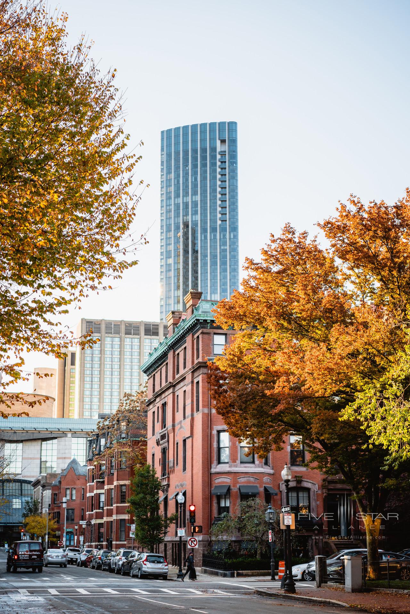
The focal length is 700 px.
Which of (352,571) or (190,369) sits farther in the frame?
(190,369)

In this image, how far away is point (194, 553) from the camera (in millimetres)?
51688

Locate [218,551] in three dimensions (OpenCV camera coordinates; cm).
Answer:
(96, 1681, 4806)

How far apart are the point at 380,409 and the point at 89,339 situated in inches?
373

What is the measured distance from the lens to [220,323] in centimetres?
3117

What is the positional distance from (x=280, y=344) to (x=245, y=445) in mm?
22624

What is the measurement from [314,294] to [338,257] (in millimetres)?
1825

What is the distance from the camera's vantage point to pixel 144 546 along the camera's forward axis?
196 feet

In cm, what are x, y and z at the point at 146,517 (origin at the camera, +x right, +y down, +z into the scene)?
(-469, 1698, 5638)

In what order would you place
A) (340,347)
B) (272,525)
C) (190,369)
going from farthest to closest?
(190,369) > (272,525) > (340,347)

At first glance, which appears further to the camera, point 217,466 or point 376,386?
point 217,466

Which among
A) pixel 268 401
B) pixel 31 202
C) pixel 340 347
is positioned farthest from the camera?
pixel 268 401

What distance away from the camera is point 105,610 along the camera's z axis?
65.0 ft

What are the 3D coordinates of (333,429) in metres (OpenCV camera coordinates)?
(5.02, 4.79, 27.27)

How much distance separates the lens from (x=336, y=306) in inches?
1053

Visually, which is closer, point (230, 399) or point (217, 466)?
point (230, 399)

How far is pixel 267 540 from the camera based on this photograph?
46.4 m

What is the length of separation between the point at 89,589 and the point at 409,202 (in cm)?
2097

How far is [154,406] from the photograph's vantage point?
230 ft

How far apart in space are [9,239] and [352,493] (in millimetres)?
42087

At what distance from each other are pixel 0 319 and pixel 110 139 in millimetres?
6049

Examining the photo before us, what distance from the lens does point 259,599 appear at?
2733 cm

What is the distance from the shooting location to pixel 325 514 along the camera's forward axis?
172 feet
